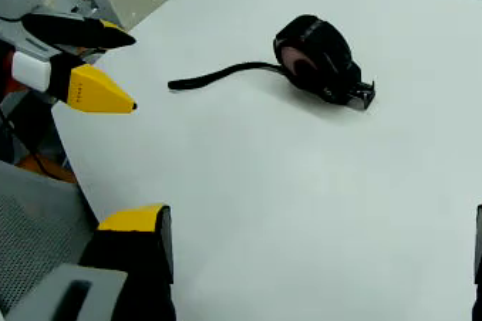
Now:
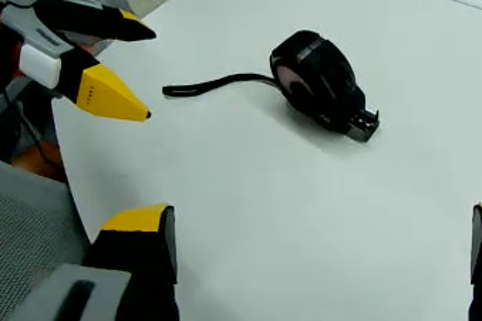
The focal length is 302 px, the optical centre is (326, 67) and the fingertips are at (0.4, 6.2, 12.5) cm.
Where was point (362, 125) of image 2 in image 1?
[360, 95]
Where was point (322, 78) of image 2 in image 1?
[324, 54]
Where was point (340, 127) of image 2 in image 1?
[341, 99]
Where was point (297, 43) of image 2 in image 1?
[299, 25]
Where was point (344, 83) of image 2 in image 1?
[344, 57]
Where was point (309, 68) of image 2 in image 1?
[312, 45]
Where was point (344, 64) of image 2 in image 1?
[342, 41]
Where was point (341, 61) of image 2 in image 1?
[339, 39]
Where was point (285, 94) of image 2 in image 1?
[288, 76]
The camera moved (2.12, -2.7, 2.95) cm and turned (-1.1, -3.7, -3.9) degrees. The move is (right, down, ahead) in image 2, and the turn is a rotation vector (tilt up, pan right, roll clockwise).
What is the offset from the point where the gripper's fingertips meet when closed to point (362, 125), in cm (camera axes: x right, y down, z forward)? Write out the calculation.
Match in image 1: (360, 95)
Lens distortion: small
Corrected for the turn = (360, 95) rotated by (1.1, 3.7, 3.9) degrees = (378, 92)
Parallax in y = 92 - 125 = -33 px
Pixels from centre = 92 - 67 = 25 px
Depth = (focal length · move down - pixels from centre · move ahead) / parallax = (302 · (-2.7) - 25 · 2.95) / (-33) = (-815.4 - 73.75) / (-33) = -889.15 / (-33) = 26.9 cm
Right of the camera = (x - centre x) · depth / focal length = (362 - 326) · 26.9 / 302 = 3.2 cm
Down from the camera = (y - centre y) · depth / focal length = (125 - 67) · 26.9 / 302 = 5.2 cm
From the fingertips = (right, down, depth) - fingertips = (3.2, 5.2, 26.9) - (0.4, 6.2, 12.5) = (2.8, -1.0, 14.4) cm
Between the fingers? no
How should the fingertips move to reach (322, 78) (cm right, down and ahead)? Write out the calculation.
Match in image 1: (324, 54)
Lens distortion: small
Corrected for the turn = (324, 54) rotated by (1.1, 3.7, 3.9) degrees = (345, 49)
Parallax in y = 49 - 78 = -29 px
Pixels from centre = 49 - 67 = -18 px
Depth = (focal length · move down - pixels from centre · move ahead) / parallax = (302 · (-2.7) - (-18) · 2.95) / (-29) = (-815.4 - (-53.1)) / (-29) = -762.3 / (-29) = 26.3 cm
Right of the camera = (x - centre x) · depth / focal length = (322 - 326) · 26.3 / 302 = -0.3 cm
Down from the camera = (y - centre y) · depth / focal length = (78 - 67) · 26.3 / 302 = 1.0 cm
From the fingertips = (right, down, depth) - fingertips = (-0.3, 1.0, 26.3) - (0.4, 6.2, 12.5) = (-0.7, -5.2, 13.8) cm
Between the fingers? no
